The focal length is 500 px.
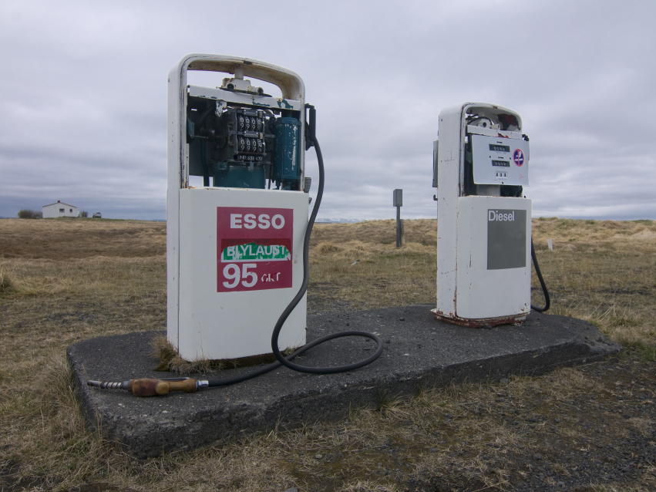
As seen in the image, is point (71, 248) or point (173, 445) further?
point (71, 248)

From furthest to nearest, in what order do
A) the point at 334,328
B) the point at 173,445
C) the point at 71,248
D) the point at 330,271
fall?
the point at 71,248 → the point at 330,271 → the point at 334,328 → the point at 173,445

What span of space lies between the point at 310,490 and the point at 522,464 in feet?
3.66

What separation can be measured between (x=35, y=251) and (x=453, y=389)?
20.5 metres

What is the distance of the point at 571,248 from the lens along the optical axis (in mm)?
18641

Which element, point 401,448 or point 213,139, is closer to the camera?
point 401,448

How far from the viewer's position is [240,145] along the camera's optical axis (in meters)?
3.37

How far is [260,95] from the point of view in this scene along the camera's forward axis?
3.48m

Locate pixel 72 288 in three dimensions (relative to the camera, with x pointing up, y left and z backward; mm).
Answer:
(-712, 4244, -8506)

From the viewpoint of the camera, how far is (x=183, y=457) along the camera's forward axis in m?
2.58

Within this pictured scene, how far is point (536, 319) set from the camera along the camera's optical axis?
493 cm

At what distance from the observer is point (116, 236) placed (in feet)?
96.0

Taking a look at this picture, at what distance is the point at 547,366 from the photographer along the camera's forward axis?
4021 millimetres

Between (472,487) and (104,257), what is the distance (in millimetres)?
16169

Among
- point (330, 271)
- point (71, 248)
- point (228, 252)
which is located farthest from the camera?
point (71, 248)

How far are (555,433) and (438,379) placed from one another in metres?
0.80

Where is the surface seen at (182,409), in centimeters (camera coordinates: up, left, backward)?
(-86, 77, -267)

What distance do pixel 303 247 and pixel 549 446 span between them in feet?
6.27

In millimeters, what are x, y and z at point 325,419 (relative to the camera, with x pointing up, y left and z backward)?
(-1043, 13, -3014)

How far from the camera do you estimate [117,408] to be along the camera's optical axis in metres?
2.67

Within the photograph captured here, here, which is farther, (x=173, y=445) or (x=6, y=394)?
(x=6, y=394)

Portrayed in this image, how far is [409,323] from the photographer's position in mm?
4766

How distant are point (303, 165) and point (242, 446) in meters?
1.92
